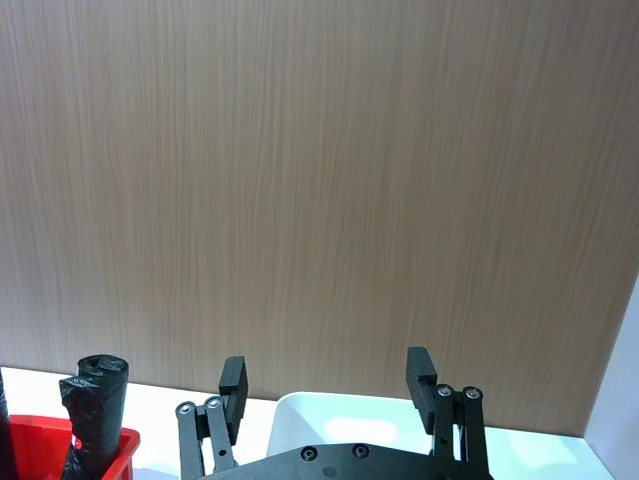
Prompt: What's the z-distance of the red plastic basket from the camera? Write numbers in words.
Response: forty-two centimetres

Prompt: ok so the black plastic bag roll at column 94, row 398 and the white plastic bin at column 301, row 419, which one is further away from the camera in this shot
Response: the white plastic bin

